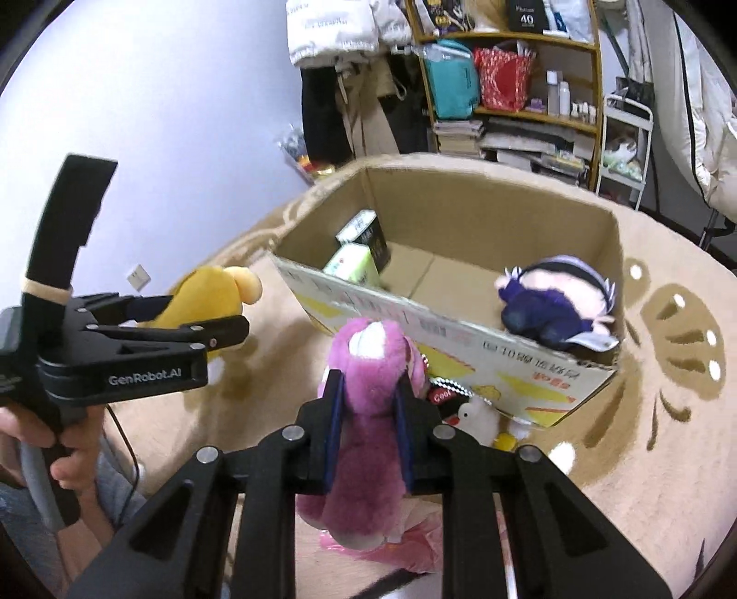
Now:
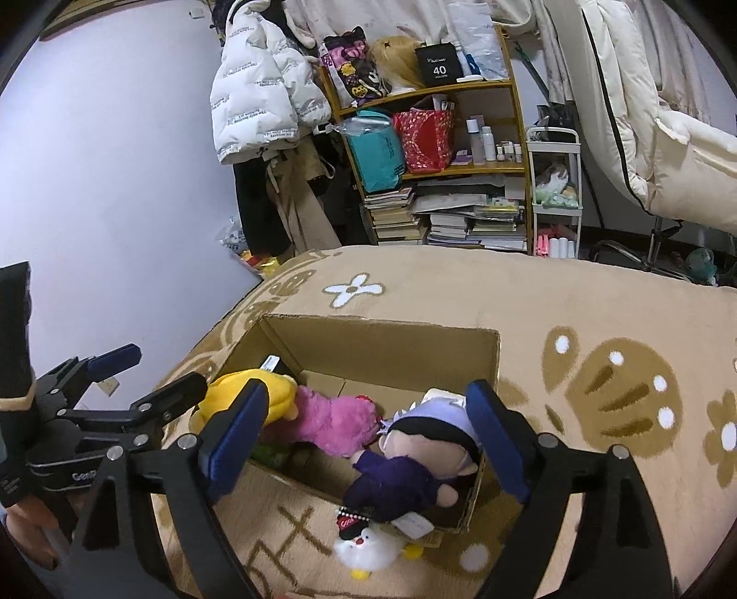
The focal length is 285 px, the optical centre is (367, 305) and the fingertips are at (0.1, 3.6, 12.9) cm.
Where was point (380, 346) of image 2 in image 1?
[490, 213]
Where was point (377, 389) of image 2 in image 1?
[470, 266]
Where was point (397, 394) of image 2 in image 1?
[491, 277]
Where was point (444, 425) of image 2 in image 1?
[583, 272]
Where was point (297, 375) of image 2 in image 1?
[384, 243]
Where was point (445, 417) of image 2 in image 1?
[582, 267]
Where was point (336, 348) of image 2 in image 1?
[439, 210]
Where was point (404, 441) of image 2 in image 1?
[547, 278]
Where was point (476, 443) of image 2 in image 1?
[608, 297]
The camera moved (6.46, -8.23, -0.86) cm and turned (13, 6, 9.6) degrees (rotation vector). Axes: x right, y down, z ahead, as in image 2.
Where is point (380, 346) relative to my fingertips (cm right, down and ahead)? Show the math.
In image 1: (490, 213)
Lens distortion: too large to triangulate
Depth ≈ 25.6 cm
Right of the camera = (x - centre x) * depth / focal length = (380 - 367) * 25.6 / 285 = 1.2 cm
Down from the camera = (y - centre y) * depth / focal length = (346 - 305) * 25.6 / 285 = 3.7 cm
Offset = (right, down, depth) - fingertips = (1.2, 3.7, 25.6) - (0.1, 3.6, 12.9) = (1.1, 0.1, 12.7) cm
Between the fingers? no
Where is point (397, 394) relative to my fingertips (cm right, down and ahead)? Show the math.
In image 1: (491, 277)
Lens distortion: too large to triangulate
Depth ≈ 29.8 cm
Right of the camera ≈ 3.2 cm
Down from the camera ≈ 9.7 cm
Offset = (right, down, depth) - fingertips = (3.2, 9.7, 29.8) - (0.1, 3.6, 12.9) = (3.1, 6.1, 16.9) cm
Between the fingers? no
